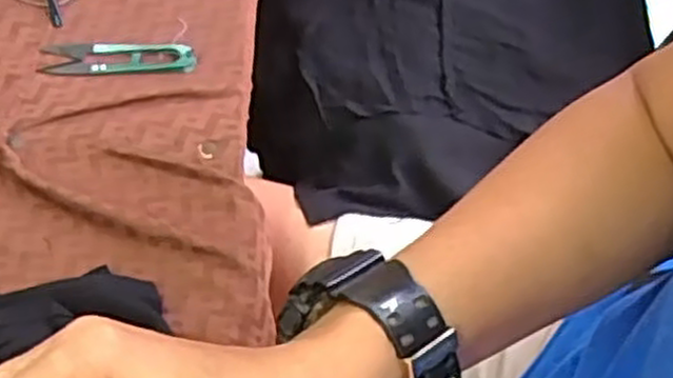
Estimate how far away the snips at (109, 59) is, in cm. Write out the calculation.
Opposite edges: (46, 55), (196, 56)
True span ≈ 10.0 cm
Span in the image = √((196 - 46)² + (56 - 55)²) = 150 px
Focal length ≈ 800 px
Depth = focal length × true span / span in the image = 800 × 10.0 / 150 = 53.3 cm
